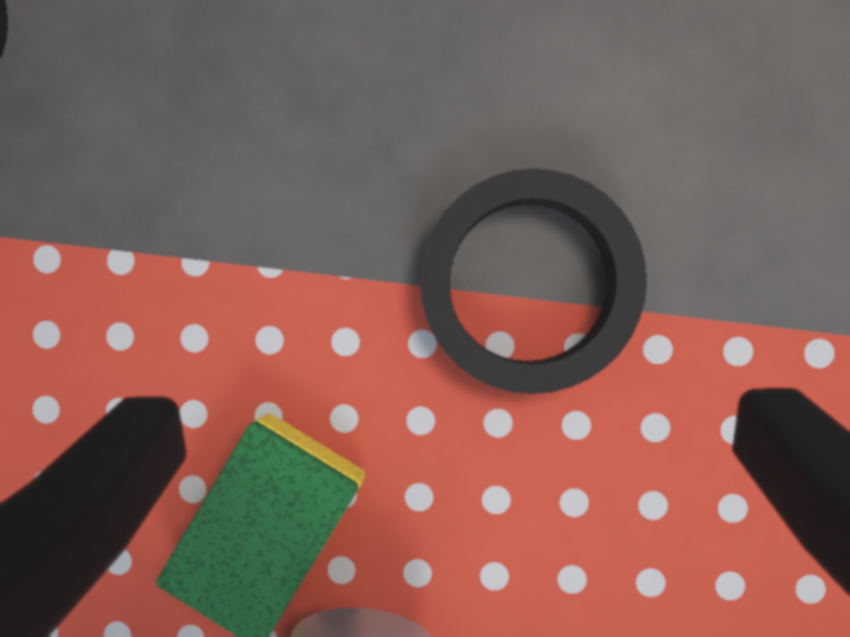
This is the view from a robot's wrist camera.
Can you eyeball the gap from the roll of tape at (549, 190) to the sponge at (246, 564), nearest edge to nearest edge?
Approx. 7.2cm.
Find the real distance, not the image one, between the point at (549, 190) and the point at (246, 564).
Approx. 22.1cm.
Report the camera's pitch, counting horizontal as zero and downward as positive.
Approx. 87 degrees.
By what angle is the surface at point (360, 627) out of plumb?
Approx. 0 degrees.
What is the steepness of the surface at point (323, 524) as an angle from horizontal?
Approx. 0 degrees.
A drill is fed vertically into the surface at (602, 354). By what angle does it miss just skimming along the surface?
Approx. 90 degrees.
